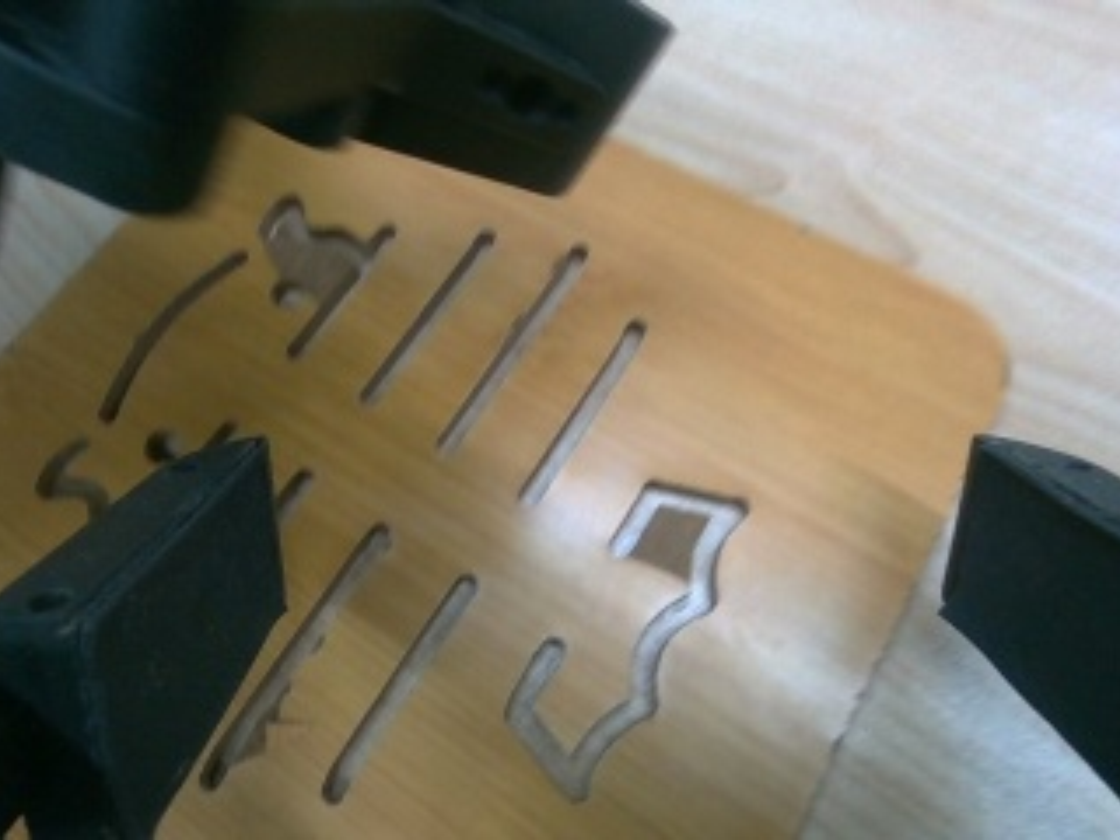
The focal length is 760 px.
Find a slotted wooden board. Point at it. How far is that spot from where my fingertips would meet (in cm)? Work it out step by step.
Where the fingertips would meet: at (607, 463), depth ≈ 11.2 cm
Slotted wooden board: at (803, 397), depth ≈ 11.6 cm
Forward = object depth − fingertip depth = 11.6 − 11.2 = 0.4 cm
Right of the fingertips ≈ 3.0 cm
Down from the fingertips ≈ -1.0 cm
Distance = √(forward² + right² + down²) = √(0.4² + 3.0² + (-1.0)²) = 3.2 cm
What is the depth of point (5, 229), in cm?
13.9
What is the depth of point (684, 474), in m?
0.114
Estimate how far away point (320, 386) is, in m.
0.120
